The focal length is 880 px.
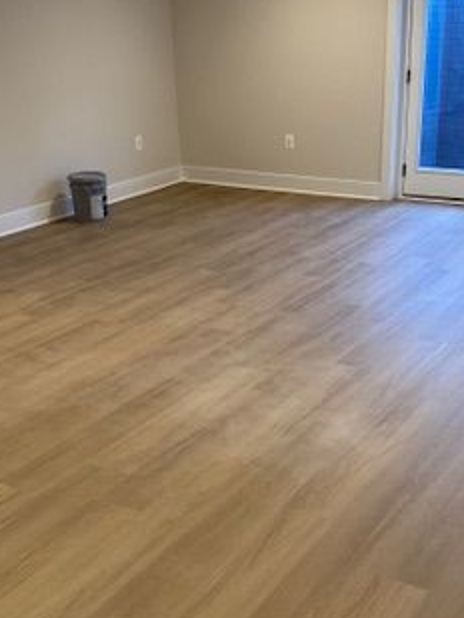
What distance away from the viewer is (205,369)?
171 inches

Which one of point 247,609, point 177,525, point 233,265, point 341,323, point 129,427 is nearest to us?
point 247,609

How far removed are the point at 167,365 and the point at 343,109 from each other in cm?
419

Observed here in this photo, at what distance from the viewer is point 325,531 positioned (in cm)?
286

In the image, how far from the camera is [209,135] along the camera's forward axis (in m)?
8.67

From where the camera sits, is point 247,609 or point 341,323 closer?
point 247,609

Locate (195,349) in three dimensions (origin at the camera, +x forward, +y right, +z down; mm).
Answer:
(4600, -190, 215)

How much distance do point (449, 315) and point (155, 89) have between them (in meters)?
4.45

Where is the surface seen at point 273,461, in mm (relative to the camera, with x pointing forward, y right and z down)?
(3366, 160, 593)

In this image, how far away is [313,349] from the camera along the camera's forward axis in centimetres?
452

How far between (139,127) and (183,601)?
6.28m

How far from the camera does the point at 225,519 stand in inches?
117

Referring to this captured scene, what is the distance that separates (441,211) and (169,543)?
5.21 meters

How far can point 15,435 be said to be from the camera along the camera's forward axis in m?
3.68

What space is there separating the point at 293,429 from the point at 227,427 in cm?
28

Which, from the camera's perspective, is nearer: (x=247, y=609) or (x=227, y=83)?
(x=247, y=609)

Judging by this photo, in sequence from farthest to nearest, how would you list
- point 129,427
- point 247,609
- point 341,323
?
1. point 341,323
2. point 129,427
3. point 247,609

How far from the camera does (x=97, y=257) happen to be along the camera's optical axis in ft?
20.8

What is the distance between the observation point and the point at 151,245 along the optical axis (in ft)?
21.8

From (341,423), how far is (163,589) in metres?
1.33

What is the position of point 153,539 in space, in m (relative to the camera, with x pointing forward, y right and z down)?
(2.86, -0.26, 0.76)

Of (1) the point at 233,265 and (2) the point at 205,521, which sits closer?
(2) the point at 205,521

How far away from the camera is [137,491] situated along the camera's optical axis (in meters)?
3.18
